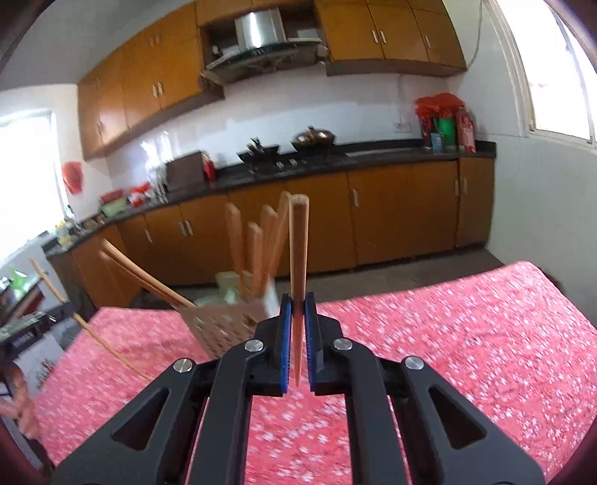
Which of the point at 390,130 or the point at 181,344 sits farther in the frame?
the point at 390,130

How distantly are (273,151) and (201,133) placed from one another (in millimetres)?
834

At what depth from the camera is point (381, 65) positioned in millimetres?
1285

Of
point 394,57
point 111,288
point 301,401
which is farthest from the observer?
point 111,288

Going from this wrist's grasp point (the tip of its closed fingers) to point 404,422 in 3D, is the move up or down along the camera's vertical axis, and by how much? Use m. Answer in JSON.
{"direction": "down", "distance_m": 0.021}

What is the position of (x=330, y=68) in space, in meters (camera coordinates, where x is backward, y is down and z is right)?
(-1.339, -1.294, 0.244)

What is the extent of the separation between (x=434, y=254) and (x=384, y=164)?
85.0 centimetres

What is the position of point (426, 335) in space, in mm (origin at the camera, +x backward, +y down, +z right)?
(-313, 153, 211)

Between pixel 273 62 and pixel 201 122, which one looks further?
pixel 201 122

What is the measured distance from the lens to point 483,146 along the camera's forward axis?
4.027ft

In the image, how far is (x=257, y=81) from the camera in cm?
159.8

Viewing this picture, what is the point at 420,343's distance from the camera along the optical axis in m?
0.30

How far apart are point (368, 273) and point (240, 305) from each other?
4.790 ft

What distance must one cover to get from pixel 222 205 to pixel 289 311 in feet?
4.82

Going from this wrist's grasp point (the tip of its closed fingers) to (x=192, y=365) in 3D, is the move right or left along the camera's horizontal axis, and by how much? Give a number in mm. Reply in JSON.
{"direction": "left", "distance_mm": 37}

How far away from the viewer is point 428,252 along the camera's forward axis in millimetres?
1521

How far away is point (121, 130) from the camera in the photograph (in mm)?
1429

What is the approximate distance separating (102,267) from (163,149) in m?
1.26

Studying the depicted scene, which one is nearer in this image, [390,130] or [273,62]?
[273,62]

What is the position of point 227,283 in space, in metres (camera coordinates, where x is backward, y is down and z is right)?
(-0.315, 0.058, -0.100)

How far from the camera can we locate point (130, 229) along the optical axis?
1597mm

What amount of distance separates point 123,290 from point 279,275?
142.4 centimetres

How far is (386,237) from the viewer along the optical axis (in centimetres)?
149.0

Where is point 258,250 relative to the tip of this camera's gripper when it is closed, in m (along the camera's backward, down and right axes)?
(-0.080, -0.029, -0.037)

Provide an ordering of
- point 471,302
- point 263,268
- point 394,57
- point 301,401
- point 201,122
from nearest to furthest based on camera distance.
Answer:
1. point 263,268
2. point 301,401
3. point 471,302
4. point 394,57
5. point 201,122

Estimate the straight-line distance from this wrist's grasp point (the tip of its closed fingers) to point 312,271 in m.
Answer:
1.53

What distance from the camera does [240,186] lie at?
4.599ft
